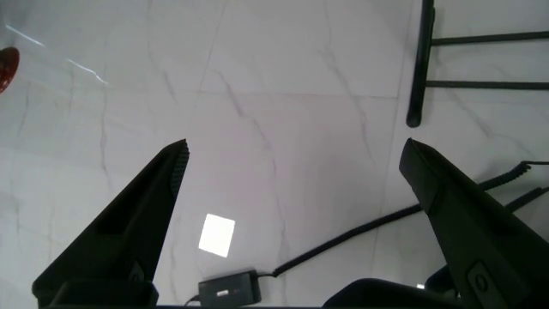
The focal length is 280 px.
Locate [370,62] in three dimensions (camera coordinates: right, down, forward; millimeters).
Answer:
(326, -314, 922)

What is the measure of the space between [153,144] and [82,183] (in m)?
0.427

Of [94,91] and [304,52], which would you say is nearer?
[304,52]

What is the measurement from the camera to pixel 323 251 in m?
0.829

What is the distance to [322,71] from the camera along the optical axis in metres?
0.978

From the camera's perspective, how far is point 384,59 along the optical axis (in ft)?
2.971

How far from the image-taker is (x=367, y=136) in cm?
86.2

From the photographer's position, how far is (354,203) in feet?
2.721

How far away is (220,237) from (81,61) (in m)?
1.329

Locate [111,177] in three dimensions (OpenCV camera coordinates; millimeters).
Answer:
(-706, 91, 1224)

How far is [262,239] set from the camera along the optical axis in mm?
909

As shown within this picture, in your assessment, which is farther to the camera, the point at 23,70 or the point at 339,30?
the point at 23,70

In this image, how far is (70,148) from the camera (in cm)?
137.5

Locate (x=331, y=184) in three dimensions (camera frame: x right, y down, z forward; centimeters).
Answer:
(18.5, 8.6, 86.9)

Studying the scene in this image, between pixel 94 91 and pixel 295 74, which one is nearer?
pixel 295 74

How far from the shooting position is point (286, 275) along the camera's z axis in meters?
0.852

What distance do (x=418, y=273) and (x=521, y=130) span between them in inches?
18.21

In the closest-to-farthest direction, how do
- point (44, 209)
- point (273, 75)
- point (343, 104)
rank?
1. point (343, 104)
2. point (273, 75)
3. point (44, 209)

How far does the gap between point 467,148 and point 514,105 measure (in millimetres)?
167

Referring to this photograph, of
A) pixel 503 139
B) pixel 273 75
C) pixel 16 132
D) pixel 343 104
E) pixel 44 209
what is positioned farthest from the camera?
pixel 16 132

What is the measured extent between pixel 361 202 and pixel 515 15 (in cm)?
70.2

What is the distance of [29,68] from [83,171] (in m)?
0.999

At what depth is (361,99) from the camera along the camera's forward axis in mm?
899
